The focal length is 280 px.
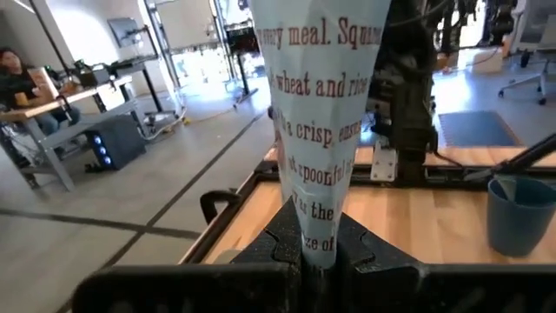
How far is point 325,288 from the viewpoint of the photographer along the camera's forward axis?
7.1cm

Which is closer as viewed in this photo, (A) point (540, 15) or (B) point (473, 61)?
(A) point (540, 15)

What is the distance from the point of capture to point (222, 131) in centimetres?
367.9

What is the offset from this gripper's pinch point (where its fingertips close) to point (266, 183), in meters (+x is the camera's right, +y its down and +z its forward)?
(-0.048, 0.043, 0.624)

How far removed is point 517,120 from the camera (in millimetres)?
2553

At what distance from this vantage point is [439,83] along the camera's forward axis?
3.85m

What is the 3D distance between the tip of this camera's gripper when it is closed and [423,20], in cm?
33.2

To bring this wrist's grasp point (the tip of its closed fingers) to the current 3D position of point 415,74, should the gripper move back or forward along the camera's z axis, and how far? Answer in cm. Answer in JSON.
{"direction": "forward", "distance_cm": 26.9}

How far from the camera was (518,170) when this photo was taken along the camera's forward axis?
0.52 m

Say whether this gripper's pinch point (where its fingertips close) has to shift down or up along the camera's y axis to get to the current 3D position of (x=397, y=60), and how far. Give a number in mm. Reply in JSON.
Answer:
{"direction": "up", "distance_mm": 149}

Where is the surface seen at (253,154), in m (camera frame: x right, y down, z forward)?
(-0.284, -0.050, 2.913)

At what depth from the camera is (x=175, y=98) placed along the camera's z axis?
15.680 feet

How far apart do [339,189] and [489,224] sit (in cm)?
49.0

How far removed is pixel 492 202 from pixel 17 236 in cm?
324.6

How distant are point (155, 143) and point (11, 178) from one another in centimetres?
180.1

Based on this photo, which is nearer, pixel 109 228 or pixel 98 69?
pixel 109 228

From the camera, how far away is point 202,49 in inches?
193.82

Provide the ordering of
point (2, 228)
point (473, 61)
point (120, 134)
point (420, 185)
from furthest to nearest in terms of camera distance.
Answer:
point (473, 61) → point (120, 134) → point (2, 228) → point (420, 185)

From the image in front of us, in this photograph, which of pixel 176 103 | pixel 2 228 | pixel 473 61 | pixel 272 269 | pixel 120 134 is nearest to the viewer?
pixel 272 269

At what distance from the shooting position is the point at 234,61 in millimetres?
5021

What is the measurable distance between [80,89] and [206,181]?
72.95 inches

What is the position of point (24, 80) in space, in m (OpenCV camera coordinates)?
(-2.622, -0.806, 2.850)

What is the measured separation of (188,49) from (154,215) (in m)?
3.69

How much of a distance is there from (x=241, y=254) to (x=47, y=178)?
429.2 centimetres

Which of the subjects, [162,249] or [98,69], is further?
[98,69]

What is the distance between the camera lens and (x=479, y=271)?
3.5 cm

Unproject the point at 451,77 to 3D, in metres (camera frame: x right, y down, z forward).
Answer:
(2.429, -1.158, 3.969)
